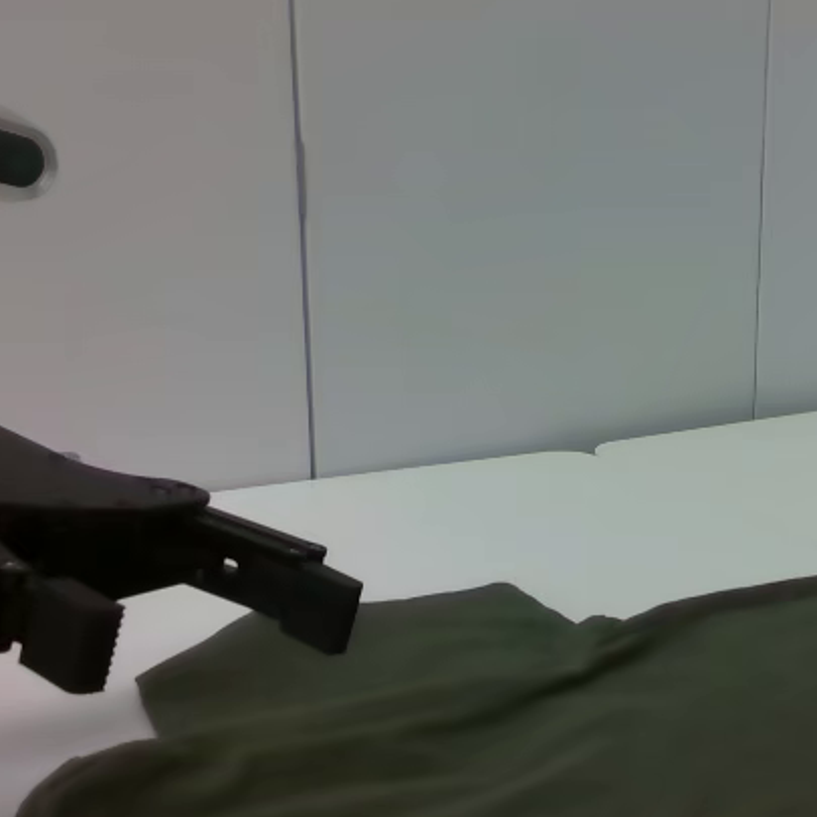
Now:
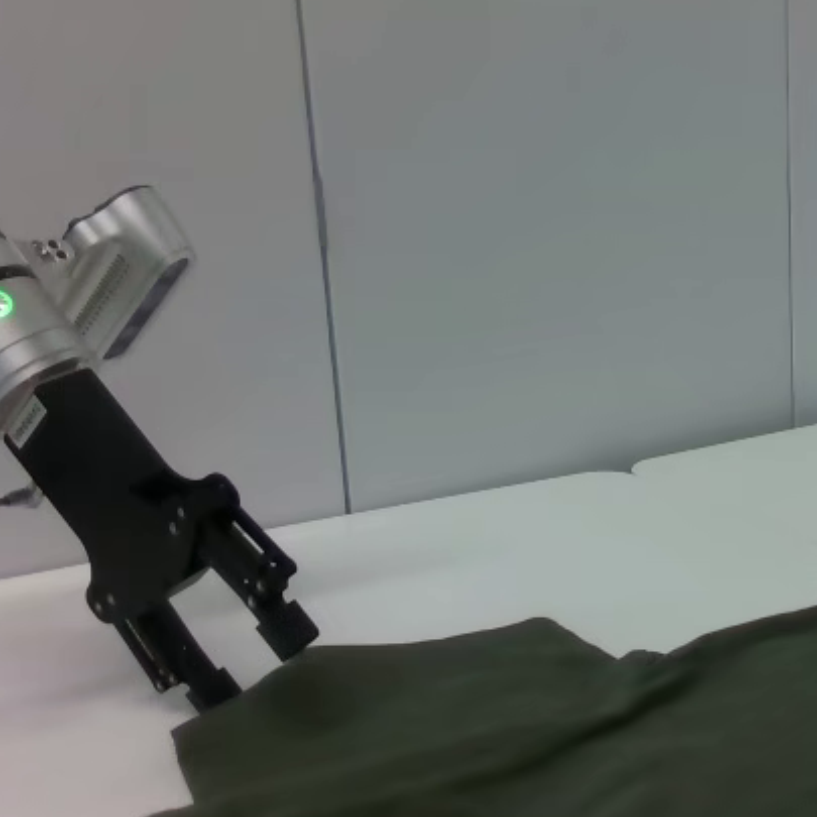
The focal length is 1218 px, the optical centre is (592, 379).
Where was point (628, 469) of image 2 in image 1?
[591, 450]
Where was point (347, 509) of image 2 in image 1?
[313, 474]
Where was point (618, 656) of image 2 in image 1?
[577, 621]
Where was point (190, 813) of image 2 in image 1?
[157, 746]
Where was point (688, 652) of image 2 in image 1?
[646, 620]
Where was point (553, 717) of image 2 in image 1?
[513, 672]
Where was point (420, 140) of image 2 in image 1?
[404, 113]
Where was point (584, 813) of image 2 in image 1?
[541, 761]
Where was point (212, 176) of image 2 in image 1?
[196, 136]
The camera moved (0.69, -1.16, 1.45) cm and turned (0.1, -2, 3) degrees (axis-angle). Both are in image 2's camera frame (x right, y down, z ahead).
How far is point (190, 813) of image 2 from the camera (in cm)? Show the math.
In image 1: (157, 746)
Lens distortion: small
Without the rotation = (157, 746) rotated by (-0.1, 2, -3) degrees = (224, 765)
Shift in y = 765 - 813 = -48 px
Pixels from centre = 765 - 379 = 386 px
Depth = (focal length * move down - pixels from centre * move ahead) / shift = (1218 * (-1.16) - 386 * 1.45) / (-48) = (-1412.88 - 559.7) / (-48) = -1972.58 / (-48) = 41.1 cm
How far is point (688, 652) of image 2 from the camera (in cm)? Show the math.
In image 1: (646, 620)
Lens distortion: small
Without the rotation = (646, 620) rotated by (-0.1, 2, -3) degrees = (701, 618)
Shift in y = 618 - 652 = -34 px
Pixels from centre = 618 - 379 = 239 px
Depth = (focal length * move down - pixels from centre * move ahead) / shift = (1218 * (-1.16) - 239 * 1.45) / (-34) = (-1412.88 - 346.55) / (-34) = -1759.43 / (-34) = 51.7 cm
